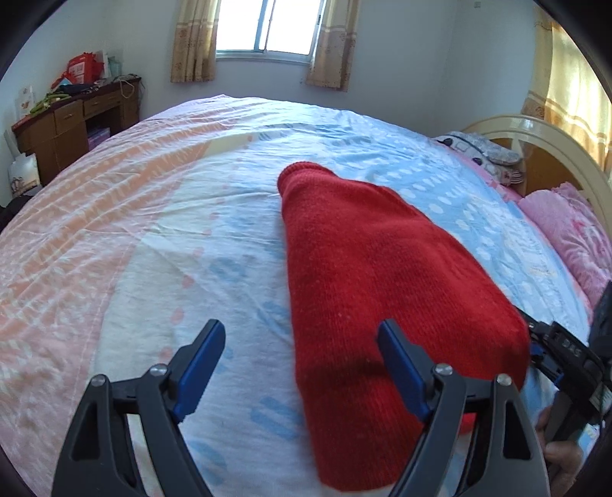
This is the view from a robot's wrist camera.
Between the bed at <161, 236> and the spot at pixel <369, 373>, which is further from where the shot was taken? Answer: the bed at <161, 236>
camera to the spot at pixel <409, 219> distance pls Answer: 21.0 centimetres
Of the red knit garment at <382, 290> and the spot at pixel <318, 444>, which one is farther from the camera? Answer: the red knit garment at <382, 290>
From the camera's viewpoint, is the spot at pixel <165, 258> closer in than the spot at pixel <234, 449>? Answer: no
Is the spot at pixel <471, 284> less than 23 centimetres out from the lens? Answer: yes
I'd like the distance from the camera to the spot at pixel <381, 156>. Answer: 51.7 centimetres
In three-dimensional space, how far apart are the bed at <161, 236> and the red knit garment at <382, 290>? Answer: 20.6 centimetres
